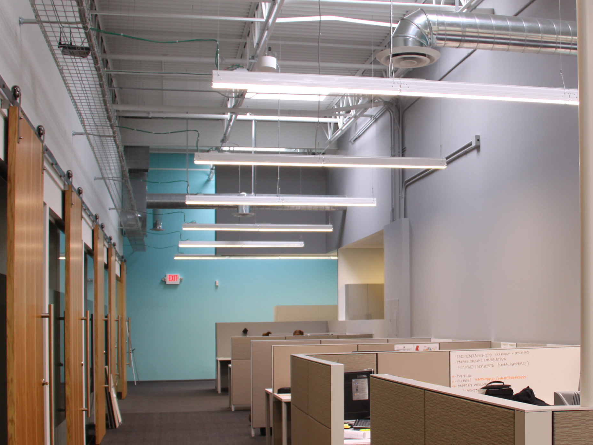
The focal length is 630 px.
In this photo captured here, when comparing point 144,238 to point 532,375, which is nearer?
point 532,375

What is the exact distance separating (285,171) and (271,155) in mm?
7373

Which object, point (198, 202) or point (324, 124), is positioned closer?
point (198, 202)

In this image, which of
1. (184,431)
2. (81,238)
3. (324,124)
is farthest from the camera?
(324,124)

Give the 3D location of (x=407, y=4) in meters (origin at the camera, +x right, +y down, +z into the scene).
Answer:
(1.21, -2.38, 6.85)

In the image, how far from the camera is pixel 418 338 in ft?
24.6

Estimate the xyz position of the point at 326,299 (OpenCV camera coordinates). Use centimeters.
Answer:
(74, 193, 1580)

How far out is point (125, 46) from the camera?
902cm

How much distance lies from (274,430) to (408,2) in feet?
16.8

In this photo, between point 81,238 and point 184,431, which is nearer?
point 81,238

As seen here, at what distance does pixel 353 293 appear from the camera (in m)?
12.6

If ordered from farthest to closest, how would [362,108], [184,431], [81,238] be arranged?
[362,108], [184,431], [81,238]

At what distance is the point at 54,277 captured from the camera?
5079mm

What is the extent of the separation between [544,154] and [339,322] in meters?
6.56

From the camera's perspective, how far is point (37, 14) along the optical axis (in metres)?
3.46

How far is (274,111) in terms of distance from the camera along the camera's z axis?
427 inches

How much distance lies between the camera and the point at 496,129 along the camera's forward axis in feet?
22.9

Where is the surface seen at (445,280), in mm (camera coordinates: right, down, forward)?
(1952, 751, 8325)

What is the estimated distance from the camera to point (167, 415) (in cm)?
944

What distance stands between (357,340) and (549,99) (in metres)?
4.48

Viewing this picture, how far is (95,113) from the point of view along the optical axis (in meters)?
6.79

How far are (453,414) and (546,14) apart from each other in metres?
5.16

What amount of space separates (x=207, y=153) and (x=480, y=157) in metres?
3.19
